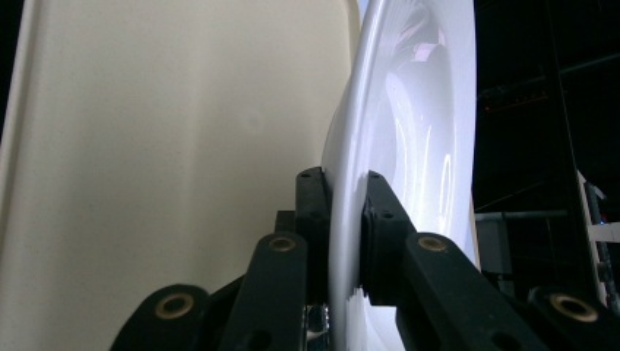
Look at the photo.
Check whether pixel [591, 309] lies at a greater depth than the tray at pixel [161, 146]. Return a boolean.
=> false
